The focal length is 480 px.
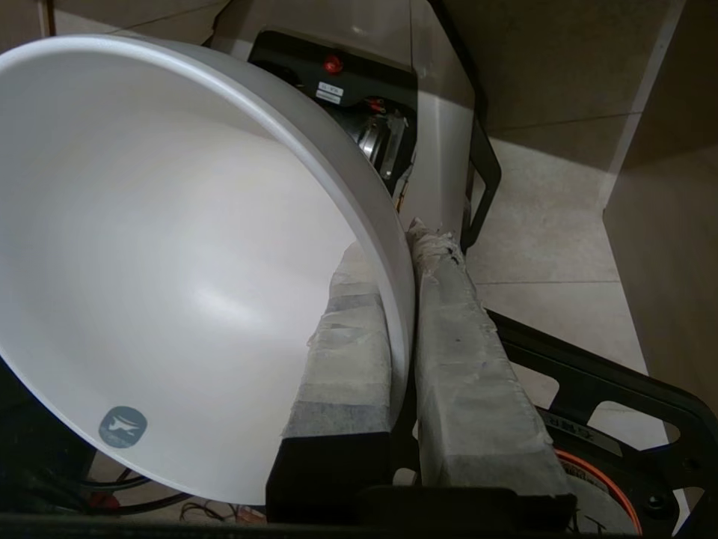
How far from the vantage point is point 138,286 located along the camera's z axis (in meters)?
0.190

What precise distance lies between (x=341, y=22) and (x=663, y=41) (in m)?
0.467

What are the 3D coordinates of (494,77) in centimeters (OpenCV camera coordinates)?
(22.8, -32.2, 80.6)

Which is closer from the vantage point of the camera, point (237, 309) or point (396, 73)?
point (237, 309)

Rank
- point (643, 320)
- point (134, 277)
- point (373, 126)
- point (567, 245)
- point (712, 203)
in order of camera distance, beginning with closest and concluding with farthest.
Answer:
point (134, 277) → point (712, 203) → point (643, 320) → point (373, 126) → point (567, 245)

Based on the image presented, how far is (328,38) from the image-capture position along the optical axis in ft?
2.240

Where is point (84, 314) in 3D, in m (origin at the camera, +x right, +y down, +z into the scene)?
(-0.104, 0.017, 0.181)

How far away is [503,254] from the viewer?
100.3 centimetres

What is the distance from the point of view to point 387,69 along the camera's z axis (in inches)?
26.95

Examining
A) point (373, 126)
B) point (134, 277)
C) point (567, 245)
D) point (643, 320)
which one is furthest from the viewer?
point (567, 245)

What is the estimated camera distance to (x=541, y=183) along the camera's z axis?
34.89 inches

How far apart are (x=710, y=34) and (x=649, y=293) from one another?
298 mm

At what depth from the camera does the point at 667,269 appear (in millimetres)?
515

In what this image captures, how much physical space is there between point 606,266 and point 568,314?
0.148 m

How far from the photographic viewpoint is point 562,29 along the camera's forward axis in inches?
28.87

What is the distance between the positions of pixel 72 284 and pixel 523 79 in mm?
789

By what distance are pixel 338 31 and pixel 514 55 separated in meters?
0.297

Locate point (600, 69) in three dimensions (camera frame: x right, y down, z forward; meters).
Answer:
(0.378, -0.313, 0.749)

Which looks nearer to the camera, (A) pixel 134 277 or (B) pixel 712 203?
(A) pixel 134 277

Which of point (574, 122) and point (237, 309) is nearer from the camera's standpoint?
point (237, 309)

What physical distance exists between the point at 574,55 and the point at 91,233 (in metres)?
0.788

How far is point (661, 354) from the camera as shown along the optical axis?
1.603 ft

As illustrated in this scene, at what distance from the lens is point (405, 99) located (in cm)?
70.1
